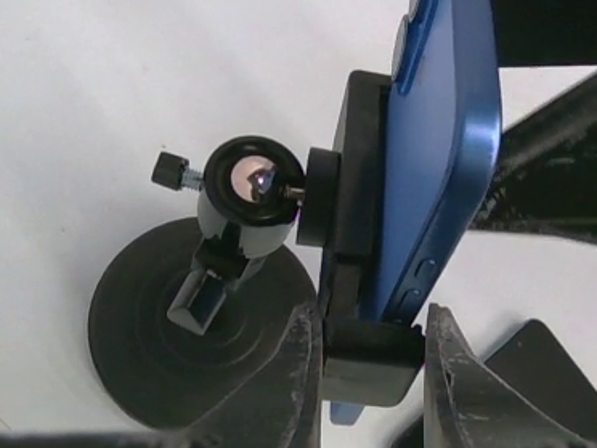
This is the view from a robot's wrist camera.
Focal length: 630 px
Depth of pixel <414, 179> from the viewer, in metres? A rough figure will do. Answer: 0.12 m
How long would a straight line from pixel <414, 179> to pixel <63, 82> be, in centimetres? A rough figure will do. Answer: 32 cm
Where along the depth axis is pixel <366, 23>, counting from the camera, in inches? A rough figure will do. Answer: 19 in
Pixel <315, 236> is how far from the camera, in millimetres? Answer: 159 mm
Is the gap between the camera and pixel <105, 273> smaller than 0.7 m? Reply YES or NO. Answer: YES
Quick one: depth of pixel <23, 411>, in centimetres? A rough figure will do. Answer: 29 cm
